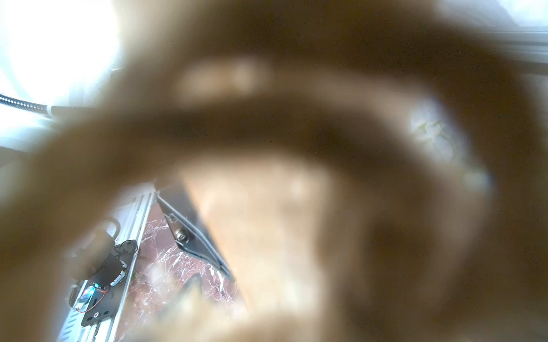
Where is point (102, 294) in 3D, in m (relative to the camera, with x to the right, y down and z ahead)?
(-0.403, 0.279, 0.469)

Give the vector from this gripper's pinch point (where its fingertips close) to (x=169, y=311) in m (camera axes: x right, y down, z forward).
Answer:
(-0.219, 0.239, 0.333)

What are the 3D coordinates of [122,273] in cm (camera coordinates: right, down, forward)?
(-37.8, 24.5, 50.0)

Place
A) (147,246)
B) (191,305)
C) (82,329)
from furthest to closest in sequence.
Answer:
1. (147,246)
2. (82,329)
3. (191,305)

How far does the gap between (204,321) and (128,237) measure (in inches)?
14.97

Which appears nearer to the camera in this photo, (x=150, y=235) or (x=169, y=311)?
(x=169, y=311)

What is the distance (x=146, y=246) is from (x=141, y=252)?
1.9 cm

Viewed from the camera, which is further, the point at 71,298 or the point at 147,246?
the point at 147,246

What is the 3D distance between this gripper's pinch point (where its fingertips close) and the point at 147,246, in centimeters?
61.3

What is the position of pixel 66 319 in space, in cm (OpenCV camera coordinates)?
(-45.0, 30.8, 42.9)

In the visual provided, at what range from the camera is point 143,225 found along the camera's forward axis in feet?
2.08

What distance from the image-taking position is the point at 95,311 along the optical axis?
0.44m

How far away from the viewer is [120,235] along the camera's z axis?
61.6 cm

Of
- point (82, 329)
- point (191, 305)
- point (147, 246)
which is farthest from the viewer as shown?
point (147, 246)

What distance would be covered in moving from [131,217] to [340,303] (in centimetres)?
78.0

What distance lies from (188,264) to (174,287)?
0.185 feet

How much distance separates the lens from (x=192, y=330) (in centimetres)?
8.1

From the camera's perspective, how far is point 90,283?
47.0 centimetres

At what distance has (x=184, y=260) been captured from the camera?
0.52 meters

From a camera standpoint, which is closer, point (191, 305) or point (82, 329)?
point (191, 305)

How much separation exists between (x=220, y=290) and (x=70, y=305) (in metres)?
0.35

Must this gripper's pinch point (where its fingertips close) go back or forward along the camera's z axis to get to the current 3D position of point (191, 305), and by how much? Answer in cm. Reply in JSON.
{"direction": "back", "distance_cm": 2.0}

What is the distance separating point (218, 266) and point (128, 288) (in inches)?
20.00

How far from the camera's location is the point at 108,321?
0.43 m

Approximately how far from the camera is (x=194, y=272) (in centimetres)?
48.7

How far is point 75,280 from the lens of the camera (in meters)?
0.45
